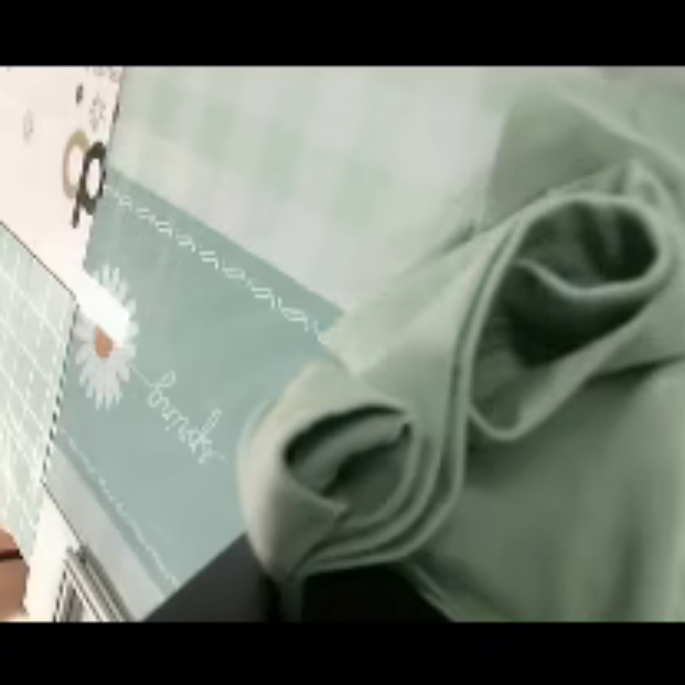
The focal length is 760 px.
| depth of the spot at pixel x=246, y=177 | 0.503 meters |
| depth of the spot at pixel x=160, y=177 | 0.592 meters |
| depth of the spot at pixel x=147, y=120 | 0.609 meters |
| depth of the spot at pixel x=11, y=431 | 0.825 meters |
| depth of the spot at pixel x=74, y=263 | 0.707 meters |
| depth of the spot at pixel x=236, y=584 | 0.142 meters |
